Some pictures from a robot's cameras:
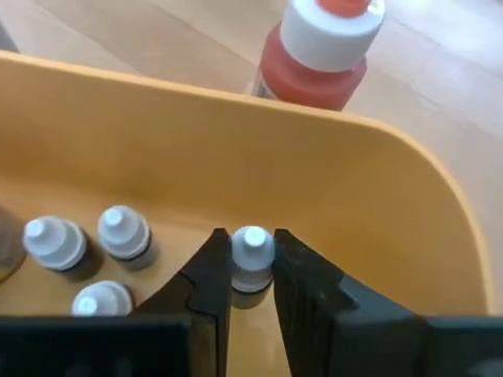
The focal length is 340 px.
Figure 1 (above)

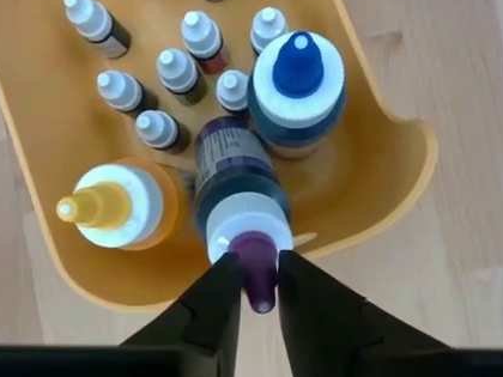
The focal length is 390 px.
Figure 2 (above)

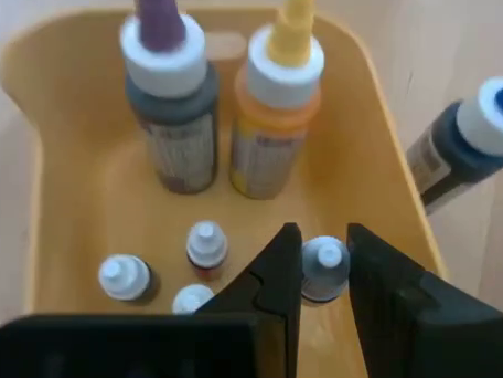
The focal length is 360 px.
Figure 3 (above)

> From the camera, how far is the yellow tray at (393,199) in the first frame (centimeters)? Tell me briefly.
Estimated at 11.1 centimeters.
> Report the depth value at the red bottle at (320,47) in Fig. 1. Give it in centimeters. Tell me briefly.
The red bottle at (320,47) in Fig. 1 sits about 9.7 centimeters away.
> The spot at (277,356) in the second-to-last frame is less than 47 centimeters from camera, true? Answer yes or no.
Yes
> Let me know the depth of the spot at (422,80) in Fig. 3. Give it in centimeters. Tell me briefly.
25.2 centimeters, roughly.
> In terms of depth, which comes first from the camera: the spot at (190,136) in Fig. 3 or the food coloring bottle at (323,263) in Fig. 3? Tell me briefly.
I'd say the food coloring bottle at (323,263) in Fig. 3.
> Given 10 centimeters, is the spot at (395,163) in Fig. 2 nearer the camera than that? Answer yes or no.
No
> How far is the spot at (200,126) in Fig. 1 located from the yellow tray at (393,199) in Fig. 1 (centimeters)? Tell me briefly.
6.5 centimeters
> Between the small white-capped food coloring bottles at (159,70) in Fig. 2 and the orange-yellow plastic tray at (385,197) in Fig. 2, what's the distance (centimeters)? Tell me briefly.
Roughly 11.5 centimeters in a straight line.
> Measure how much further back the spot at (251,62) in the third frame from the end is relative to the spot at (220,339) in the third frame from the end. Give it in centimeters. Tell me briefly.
14.4 centimeters.
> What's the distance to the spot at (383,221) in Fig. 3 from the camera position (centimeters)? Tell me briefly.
14.7 centimeters from the camera.
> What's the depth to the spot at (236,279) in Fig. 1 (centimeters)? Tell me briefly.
Depth: 10.2 centimeters.
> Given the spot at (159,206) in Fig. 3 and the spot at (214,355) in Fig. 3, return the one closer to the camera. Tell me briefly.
Pretty sure it's the spot at (214,355) in Fig. 3.
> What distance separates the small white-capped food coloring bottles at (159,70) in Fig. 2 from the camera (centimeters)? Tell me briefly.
Somewhere near 18.2 centimeters.
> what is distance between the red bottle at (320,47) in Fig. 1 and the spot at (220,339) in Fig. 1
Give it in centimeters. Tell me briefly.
Just about 7.9 centimeters.
